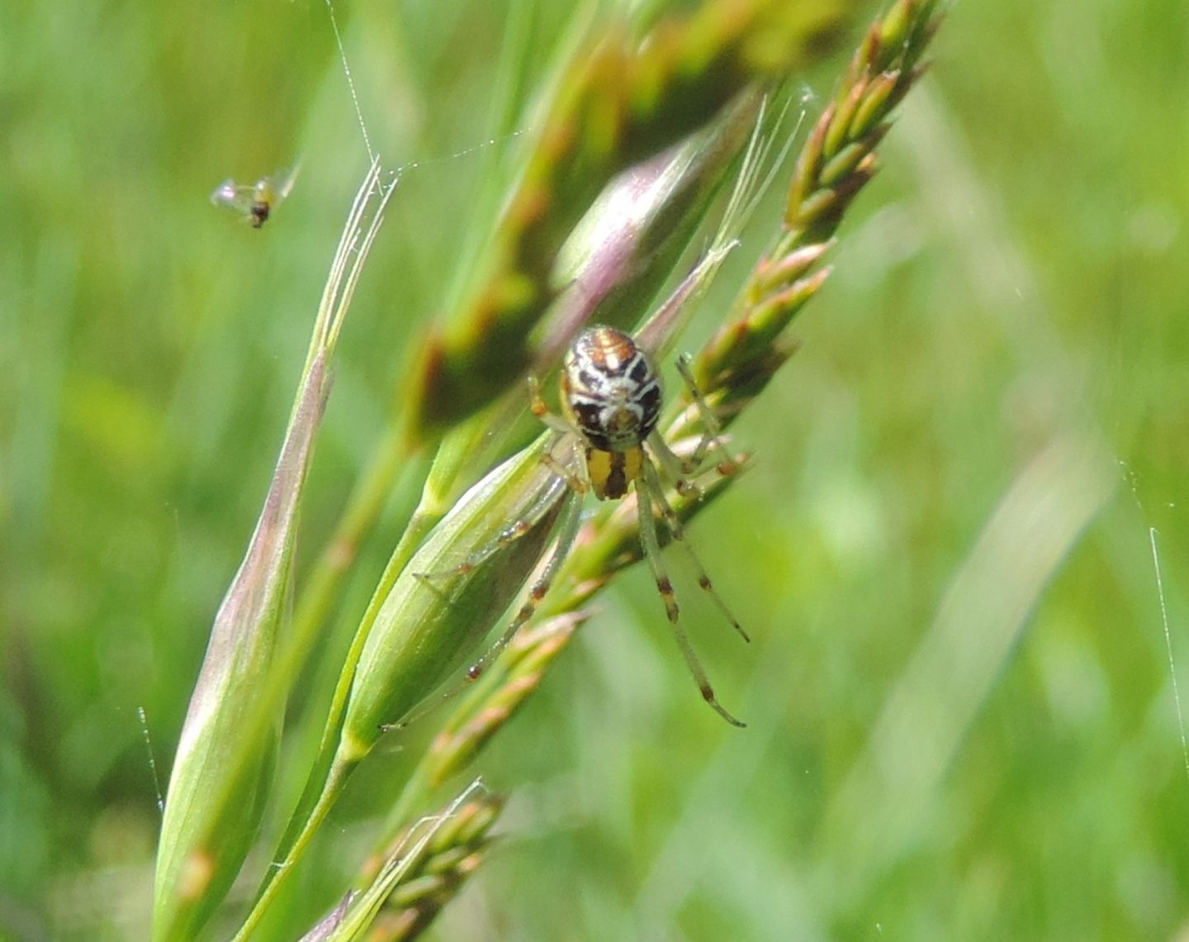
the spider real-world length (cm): 1.1
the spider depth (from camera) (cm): 5.2
